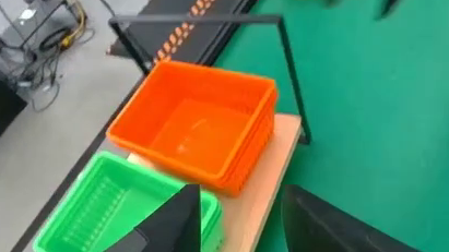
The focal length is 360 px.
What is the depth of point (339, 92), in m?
0.445
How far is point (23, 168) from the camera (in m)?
1.950
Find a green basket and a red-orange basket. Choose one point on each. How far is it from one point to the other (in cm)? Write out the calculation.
Green basket: at (120, 190), depth ≈ 39.1 cm
Red-orange basket: at (196, 120), depth ≈ 42.4 cm
Gap in the image plane ≈ 11.4 cm
Depth gap = 42.4 - 39.1 = 3.3 cm
Total distance = √(gap in the image plane² + depth gap²) = √(11.4² + 3.3²) = 11.9 cm
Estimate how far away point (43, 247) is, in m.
0.330
